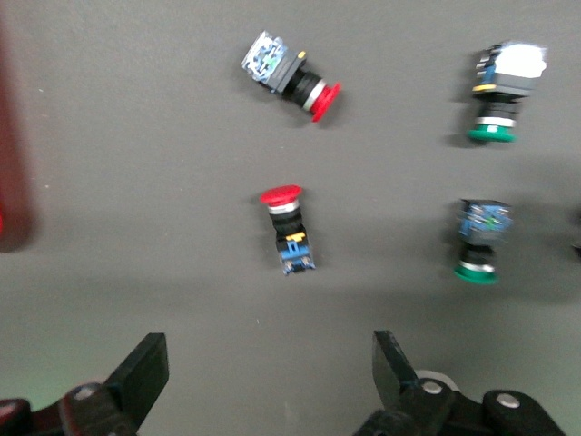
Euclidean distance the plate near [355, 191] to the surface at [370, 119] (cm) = Not in the image.
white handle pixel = Not in the image.
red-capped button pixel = [288, 228]
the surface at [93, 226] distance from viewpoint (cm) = 34.5
